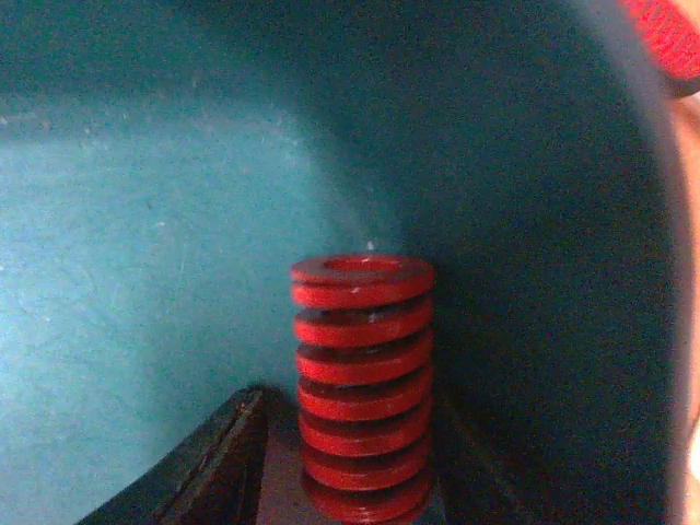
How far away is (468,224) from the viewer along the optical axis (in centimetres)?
7.4

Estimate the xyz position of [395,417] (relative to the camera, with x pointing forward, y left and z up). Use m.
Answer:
(0.081, -0.009, -0.030)

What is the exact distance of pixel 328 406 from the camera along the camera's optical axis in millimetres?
77

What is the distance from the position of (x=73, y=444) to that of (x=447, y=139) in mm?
94

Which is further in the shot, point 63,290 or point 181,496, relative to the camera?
point 63,290

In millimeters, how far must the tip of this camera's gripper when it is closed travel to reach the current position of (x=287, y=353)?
19

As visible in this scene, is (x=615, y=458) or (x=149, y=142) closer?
(x=615, y=458)

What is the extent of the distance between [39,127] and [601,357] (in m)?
0.101

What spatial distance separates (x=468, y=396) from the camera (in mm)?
86

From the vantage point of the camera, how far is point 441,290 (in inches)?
3.39

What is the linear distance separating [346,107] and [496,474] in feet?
0.212

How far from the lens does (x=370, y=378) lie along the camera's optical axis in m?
0.077

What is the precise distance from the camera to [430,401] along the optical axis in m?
0.087

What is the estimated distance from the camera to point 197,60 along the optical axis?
0.084 metres

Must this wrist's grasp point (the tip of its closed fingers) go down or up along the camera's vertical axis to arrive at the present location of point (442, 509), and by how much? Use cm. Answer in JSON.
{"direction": "down", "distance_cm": 2.6}

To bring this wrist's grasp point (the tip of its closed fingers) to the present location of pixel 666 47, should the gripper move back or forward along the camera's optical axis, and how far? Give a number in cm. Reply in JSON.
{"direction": "forward", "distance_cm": 2.4}

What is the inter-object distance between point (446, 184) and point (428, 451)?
53 millimetres

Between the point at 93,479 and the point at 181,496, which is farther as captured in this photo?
the point at 93,479

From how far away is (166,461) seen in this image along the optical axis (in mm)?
62

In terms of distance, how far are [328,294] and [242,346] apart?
1.22 inches

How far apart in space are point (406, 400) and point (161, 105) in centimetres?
7.4

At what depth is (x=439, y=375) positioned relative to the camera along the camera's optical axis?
0.093m

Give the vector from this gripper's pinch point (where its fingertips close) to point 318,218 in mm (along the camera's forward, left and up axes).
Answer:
(1, 7, 43)

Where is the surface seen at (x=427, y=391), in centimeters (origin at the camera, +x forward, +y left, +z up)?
(8.3, -1.6, -2.5)

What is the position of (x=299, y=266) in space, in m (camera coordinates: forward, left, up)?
(0.091, 0.010, -0.001)
